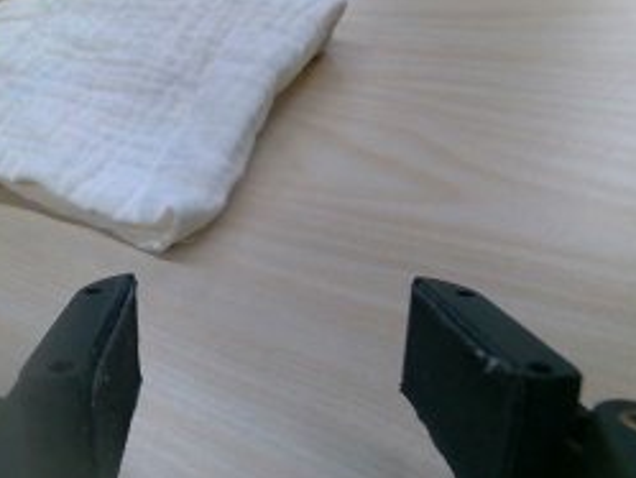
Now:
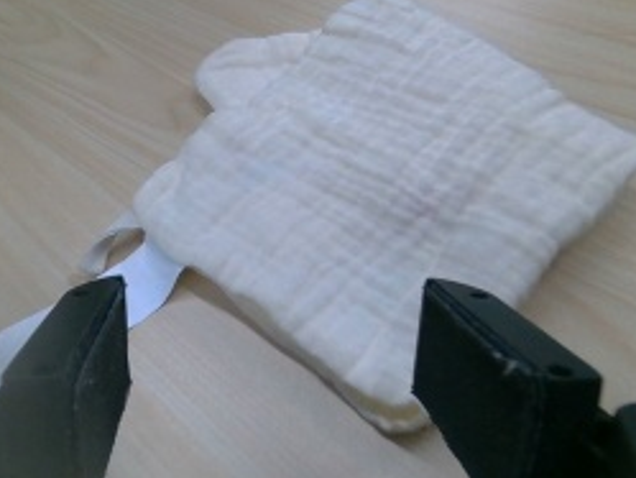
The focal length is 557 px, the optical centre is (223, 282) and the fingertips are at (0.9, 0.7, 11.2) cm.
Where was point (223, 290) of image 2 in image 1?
[4, 183]
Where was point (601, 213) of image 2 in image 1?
[309, 46]
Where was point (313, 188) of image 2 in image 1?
[78, 86]
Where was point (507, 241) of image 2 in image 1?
[234, 79]
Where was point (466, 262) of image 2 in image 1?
[207, 104]
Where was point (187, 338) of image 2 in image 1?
out of view
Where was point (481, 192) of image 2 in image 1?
[214, 53]
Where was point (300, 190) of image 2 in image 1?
[65, 91]
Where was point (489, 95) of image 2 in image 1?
out of view
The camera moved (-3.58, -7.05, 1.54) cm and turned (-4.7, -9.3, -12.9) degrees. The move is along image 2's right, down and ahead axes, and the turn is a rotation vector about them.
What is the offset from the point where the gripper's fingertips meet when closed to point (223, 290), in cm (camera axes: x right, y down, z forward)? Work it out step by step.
In image 1: (4, 183)
Lens distortion: small
Without the rotation = (4, 183) rotated by (4.7, 9.3, 12.9) degrees = (130, 105)
Parallax in y = 105 − 290 = -185 px
Pixels from centre = 105 − 282 = -177 px
Depth = (focal length × move down − pixels from centre × move ahead) ÷ parallax = (557 × (-7.05) − (-177) × 1.54) ÷ (-185) = (-3926.85 − (-272.58)) ÷ (-185) = -3654.27 ÷ (-185) = 19.8 cm
Right of the camera = (x − centre x) × depth ÷ focal length = (223 − 223) × 19.8 ÷ 557 = 0.0 cm
Down from the camera = (y − centre y) × depth ÷ focal length = (290 − 282) × 19.8 ÷ 557 = 0.3 cm
From the fingertips = (right, down, depth) − fingertips = (0.0, 0.3, 19.8) − (0.9, 0.7, 11.2) = (-0.9, -0.4, 8.6) cm
Between the fingers? no
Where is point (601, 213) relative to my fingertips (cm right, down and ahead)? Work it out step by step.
In image 1: (309, 46)
Lens distortion: small
Without the rotation = (309, 46) rotated by (4.7, 9.3, 12.9) degrees = (471, 16)
Parallax in y = 16 − 213 = -197 px
Pixels from centre = 16 − 282 = -266 px
Depth = (focal length × move down − pixels from centre × move ahead) ÷ parallax = (557 × (-7.05) − (-266) × 1.54) ÷ (-197) = (-3926.85 − (-409.64)) ÷ (-197) = -3517.21 ÷ (-197) = 17.9 cm
Right of the camera ≈ 12.3 cm
Down from the camera ≈ -2.3 cm
From the fingertips = (right, down, depth) − fingertips = (12.3, -2.3, 17.9) − (0.9, 0.7, 11.2) = (11.4, -3.0, 6.7) cm
Between the fingers? no
